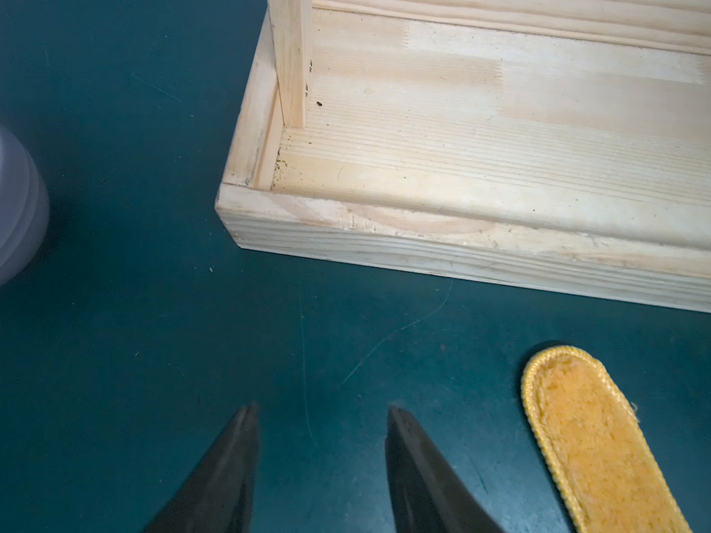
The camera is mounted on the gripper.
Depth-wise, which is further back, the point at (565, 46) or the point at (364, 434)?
point at (565, 46)

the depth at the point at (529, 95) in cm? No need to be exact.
26

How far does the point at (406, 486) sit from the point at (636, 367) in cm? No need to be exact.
20

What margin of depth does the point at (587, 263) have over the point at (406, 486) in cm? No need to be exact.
9

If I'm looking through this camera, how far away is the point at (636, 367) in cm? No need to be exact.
21

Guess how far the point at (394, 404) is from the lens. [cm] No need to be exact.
18

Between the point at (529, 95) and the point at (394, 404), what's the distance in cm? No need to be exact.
25

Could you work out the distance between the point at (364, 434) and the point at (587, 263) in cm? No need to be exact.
15

